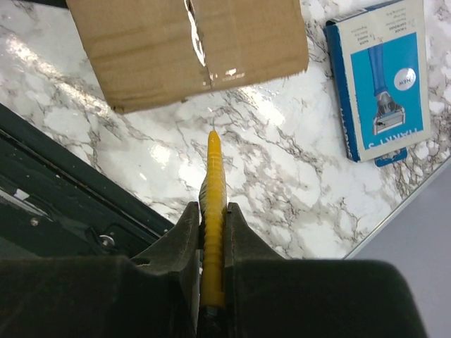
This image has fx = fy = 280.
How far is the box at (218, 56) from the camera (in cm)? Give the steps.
Actual size: about 14.7 cm
Edges: (88, 56), (308, 56)
Apparent size = 308 - 88 = 220 px
Distance from the camera = focal length * actual size / apparent size = 280 * 14.7 / 220 = 18.7 cm
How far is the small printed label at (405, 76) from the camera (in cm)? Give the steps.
Actual size: about 2.8 cm
Edges: (405, 68), (405, 90)
Apparent size = 90 - 68 = 22 px
Distance from the camera = focal length * actual size / apparent size = 280 * 2.8 / 22 = 35.6 cm
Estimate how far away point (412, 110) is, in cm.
38.1
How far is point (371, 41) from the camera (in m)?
0.344
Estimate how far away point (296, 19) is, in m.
0.186
